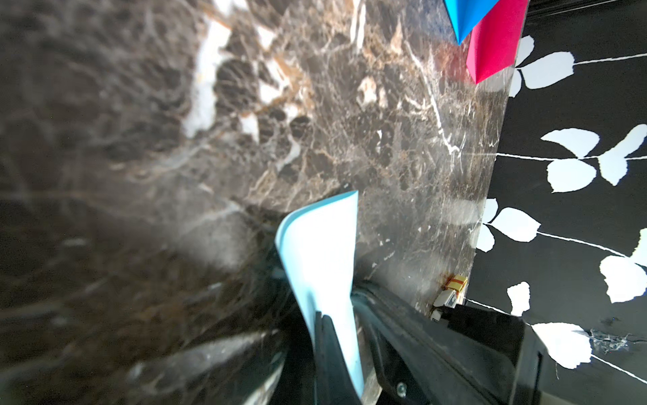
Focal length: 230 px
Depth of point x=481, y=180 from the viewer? About 447 millimeters
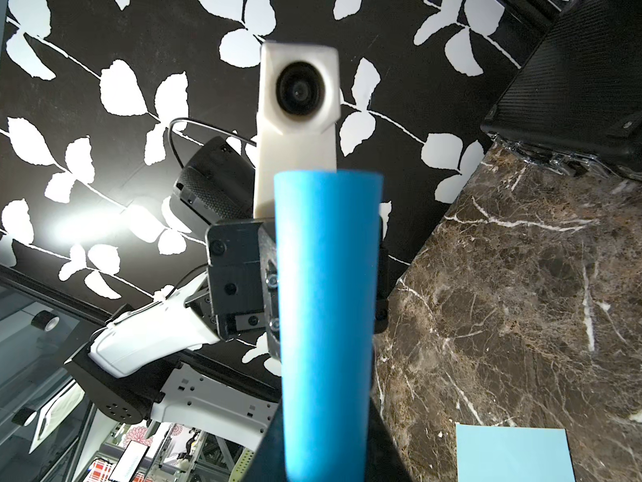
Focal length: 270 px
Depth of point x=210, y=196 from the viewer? About 205 millimeters
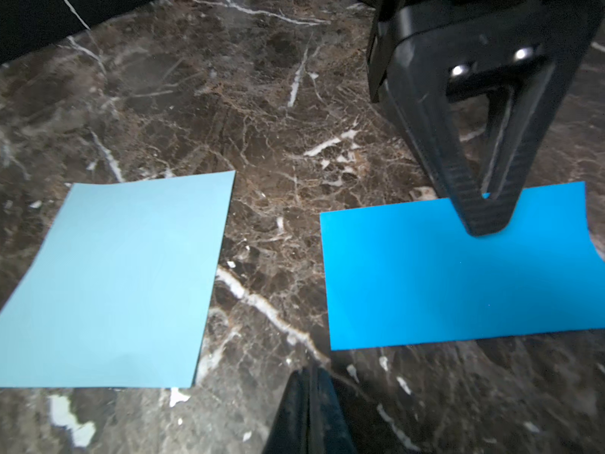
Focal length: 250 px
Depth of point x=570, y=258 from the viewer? About 107 millimeters
